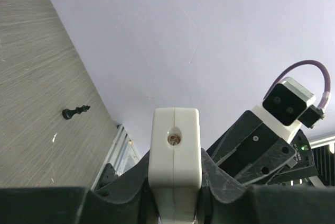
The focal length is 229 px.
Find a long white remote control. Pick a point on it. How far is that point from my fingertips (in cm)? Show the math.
Where the fingertips would meet: pixel (175, 150), depth: about 14.9 cm
Long white remote control: pixel (174, 148), depth: about 8.8 cm
Forward = object depth - fingertip depth = 8.8 - 14.9 = -6.1 cm
Right of the fingertips: about 0.1 cm
Down from the fingertips: about -0.8 cm
Distance = sqrt(forward^2 + right^2 + down^2) = sqrt((-6.1)^2 + 0.1^2 + (-0.8)^2) = 6.2 cm
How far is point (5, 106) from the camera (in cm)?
38.2
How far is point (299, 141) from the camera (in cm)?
31.3
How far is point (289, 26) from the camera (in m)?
0.679
